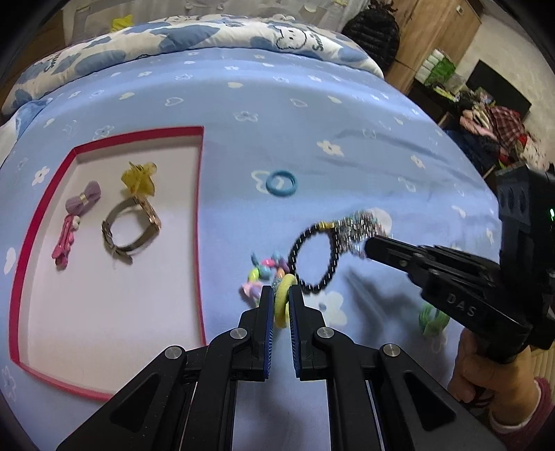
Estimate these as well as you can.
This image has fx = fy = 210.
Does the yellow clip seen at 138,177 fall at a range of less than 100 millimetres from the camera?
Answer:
No.
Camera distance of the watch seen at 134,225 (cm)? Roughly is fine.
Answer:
About 17 centimetres.
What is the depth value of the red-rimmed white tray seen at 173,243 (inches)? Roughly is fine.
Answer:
About 7 inches.
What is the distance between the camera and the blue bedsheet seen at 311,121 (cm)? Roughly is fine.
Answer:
About 34 centimetres.
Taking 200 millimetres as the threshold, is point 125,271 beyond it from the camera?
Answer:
No.
